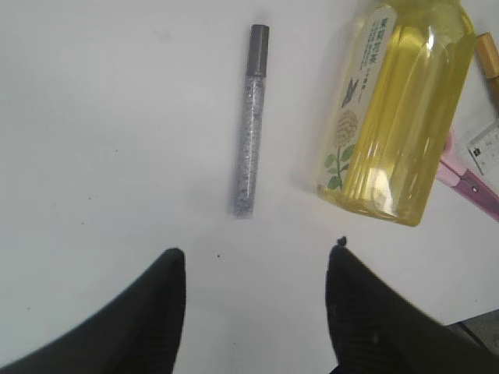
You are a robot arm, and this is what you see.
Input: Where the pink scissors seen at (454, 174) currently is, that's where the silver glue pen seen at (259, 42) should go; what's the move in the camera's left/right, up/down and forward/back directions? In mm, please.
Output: 150 millimetres right, 85 millimetres down, 47 millimetres forward
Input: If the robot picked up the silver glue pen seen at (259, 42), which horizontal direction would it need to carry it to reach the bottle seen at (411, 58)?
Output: Right
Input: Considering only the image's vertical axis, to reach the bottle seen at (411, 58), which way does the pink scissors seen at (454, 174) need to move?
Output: Up
